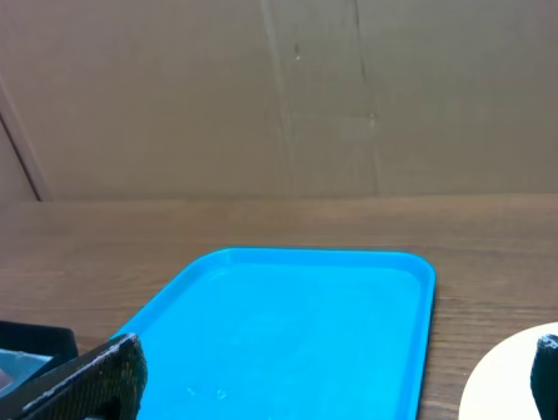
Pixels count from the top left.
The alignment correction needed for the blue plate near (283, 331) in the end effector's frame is 5.2 centimeters to the left and 19.6 centimeters down.
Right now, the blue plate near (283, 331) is 30.6 centimeters from the gripper tips.
